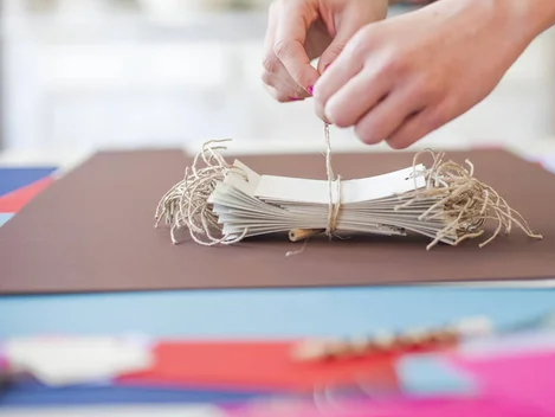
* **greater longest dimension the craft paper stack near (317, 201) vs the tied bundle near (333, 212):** tied bundle
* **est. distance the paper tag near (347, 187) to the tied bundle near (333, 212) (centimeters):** 3.1
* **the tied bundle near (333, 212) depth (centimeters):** 60.6
